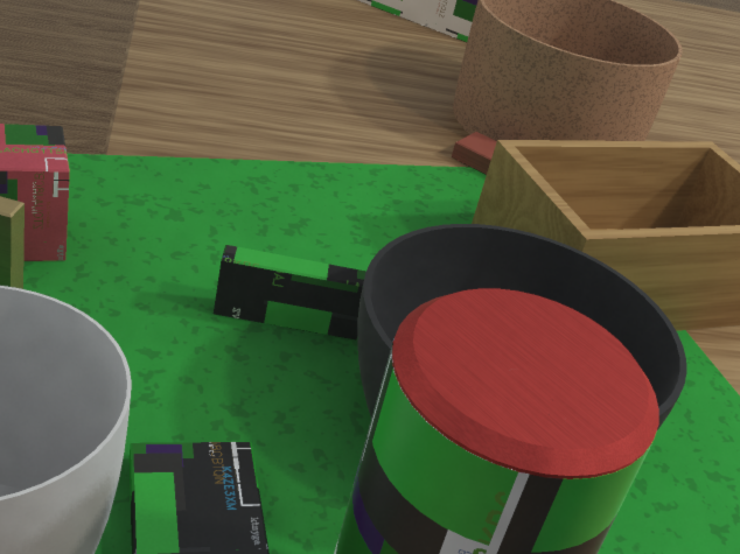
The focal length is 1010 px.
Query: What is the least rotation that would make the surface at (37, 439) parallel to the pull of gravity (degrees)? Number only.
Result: 14
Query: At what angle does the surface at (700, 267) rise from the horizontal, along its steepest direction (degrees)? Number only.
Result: 90
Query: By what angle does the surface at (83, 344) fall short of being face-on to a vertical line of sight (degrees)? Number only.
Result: 89
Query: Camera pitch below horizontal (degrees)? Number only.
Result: 34
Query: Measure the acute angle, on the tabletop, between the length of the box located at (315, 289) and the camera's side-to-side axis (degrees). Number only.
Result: 2
